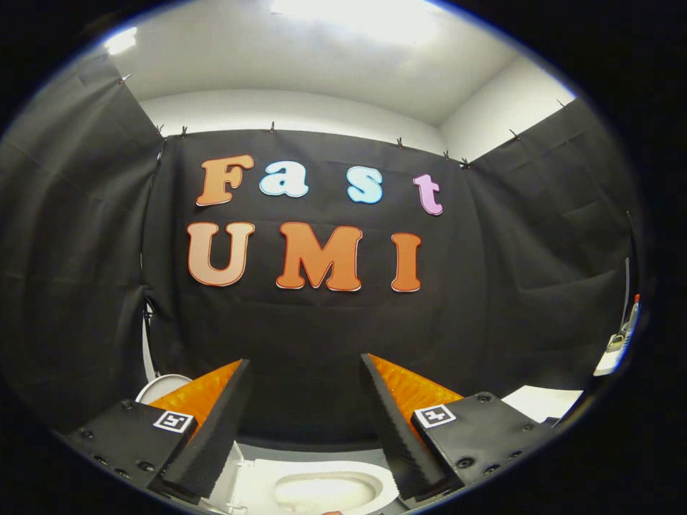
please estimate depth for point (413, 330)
About 1119 millimeters.
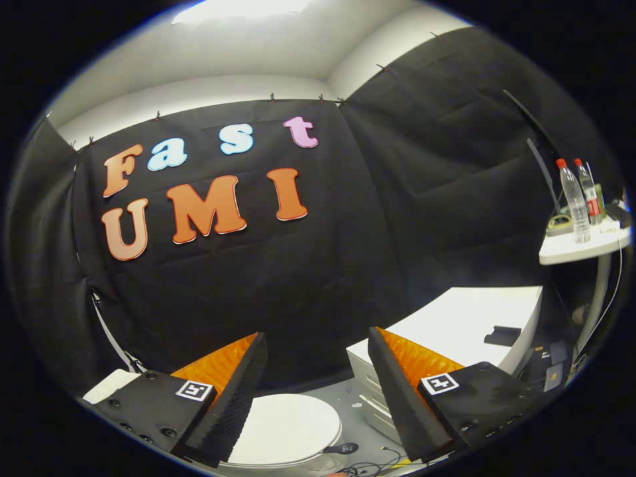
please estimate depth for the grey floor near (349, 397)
About 1020 millimeters.
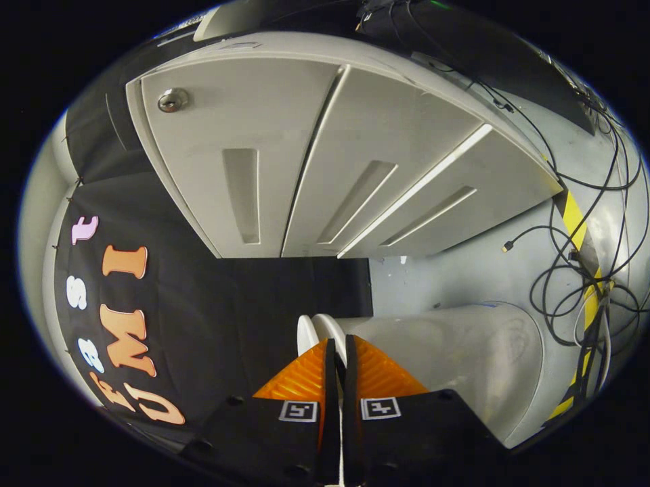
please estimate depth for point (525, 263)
About 227 millimeters.
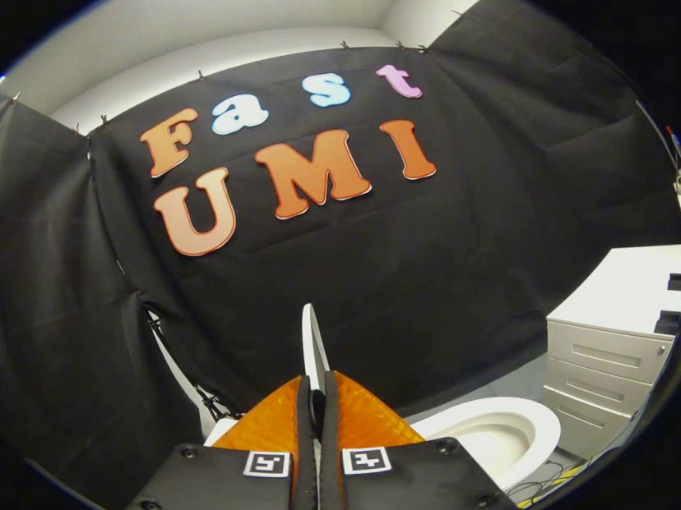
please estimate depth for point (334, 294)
About 1034 millimeters.
